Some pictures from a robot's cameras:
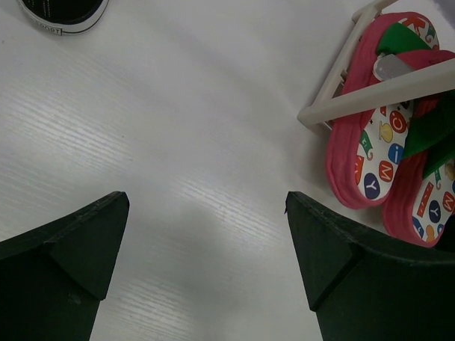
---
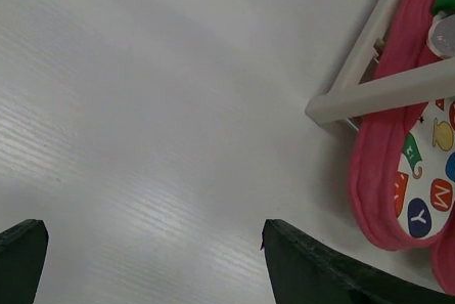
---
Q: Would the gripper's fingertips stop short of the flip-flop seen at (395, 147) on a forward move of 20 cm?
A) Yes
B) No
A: B
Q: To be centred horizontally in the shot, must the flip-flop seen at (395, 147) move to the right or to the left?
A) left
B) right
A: A
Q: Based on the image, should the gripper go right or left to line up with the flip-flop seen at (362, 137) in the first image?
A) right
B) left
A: A
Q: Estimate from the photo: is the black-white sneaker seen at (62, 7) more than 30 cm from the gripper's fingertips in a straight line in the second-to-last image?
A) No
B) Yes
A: A
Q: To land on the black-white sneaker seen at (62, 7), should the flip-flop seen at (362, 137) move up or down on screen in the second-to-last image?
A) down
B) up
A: B
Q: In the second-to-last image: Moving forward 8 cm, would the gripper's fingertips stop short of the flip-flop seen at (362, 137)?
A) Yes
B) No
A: A
